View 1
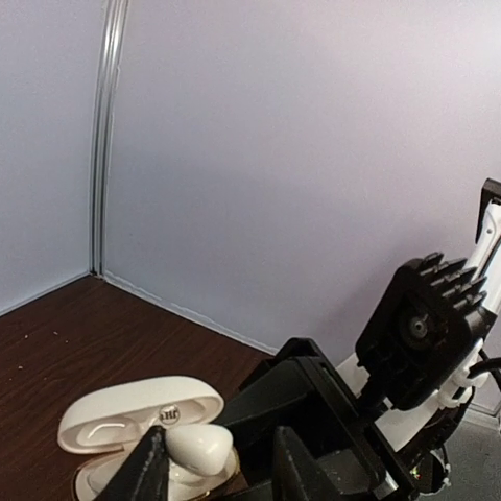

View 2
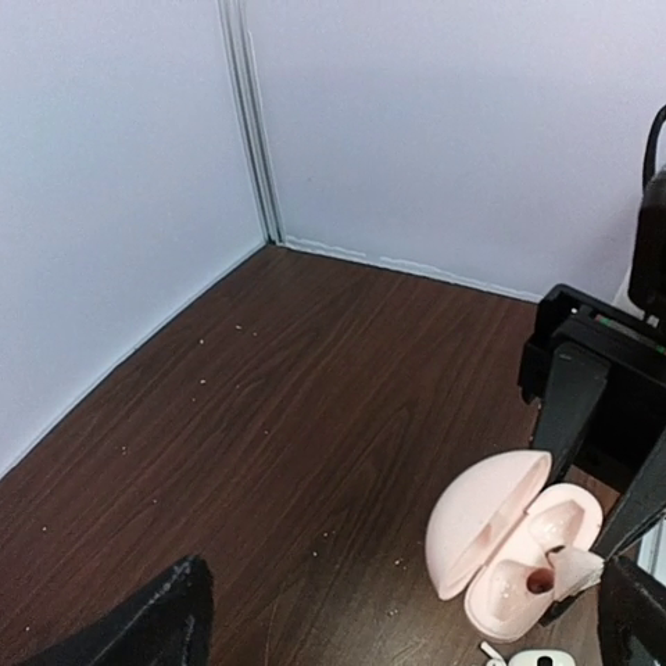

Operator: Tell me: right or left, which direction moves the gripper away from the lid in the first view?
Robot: right
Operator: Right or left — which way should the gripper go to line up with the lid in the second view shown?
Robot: right
